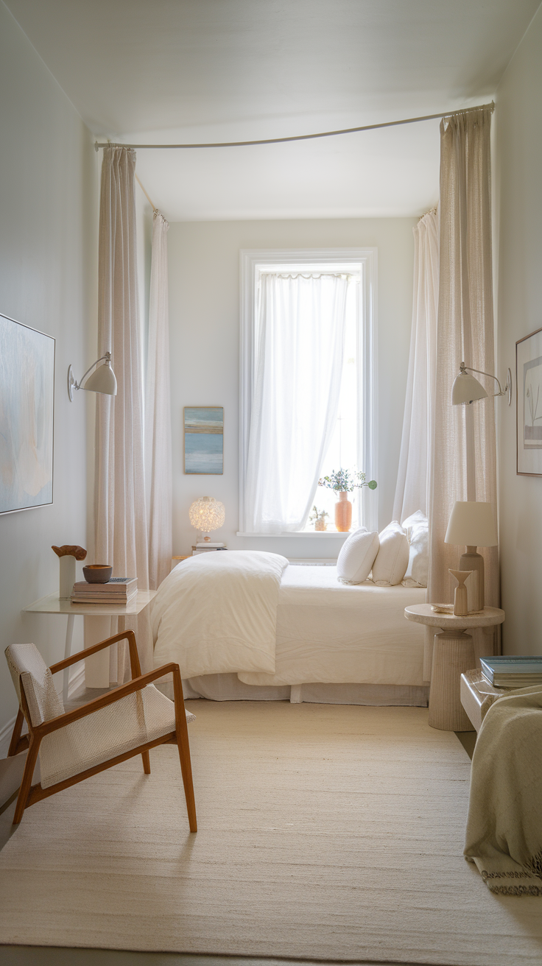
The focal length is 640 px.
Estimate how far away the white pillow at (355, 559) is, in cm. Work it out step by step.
Opposite edges: (365, 528), (343, 583)
Actual size ≈ 33.6 cm
Size in the image = sqrt((365 - 343)^2 + (583 - 528)^2) = 59 px
Distance = focal length * actual size / size in the image = 640 * 33.6 / 59 = 364.5 cm
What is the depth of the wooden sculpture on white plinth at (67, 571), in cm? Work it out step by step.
Opposite edges: (61, 545), (69, 597)
Actual size ≈ 25.2 cm
Size in the image = sqrt((69 - 61)^2 + (597 - 545)^2) = 53 px
Distance = focal length * actual size / size in the image = 640 * 25.2 / 53 = 304.3 cm
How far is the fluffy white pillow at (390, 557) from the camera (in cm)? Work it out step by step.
Opposite edges: (396, 521), (383, 585)
Actual size ≈ 37.3 cm
Size in the image = sqrt((396 - 383)^2 + (585 - 521)^2) = 65 px
Distance = focal length * actual size / size in the image = 640 * 37.3 / 65 = 367.3 cm
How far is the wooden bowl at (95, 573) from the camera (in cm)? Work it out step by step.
Opposite edges: (83, 572), (111, 572)
Actual size ≈ 13.8 cm
Size in the image = 111 - 83 = 28 px
Distance = focal length * actual size / size in the image = 640 * 13.8 / 28 = 315.4 cm
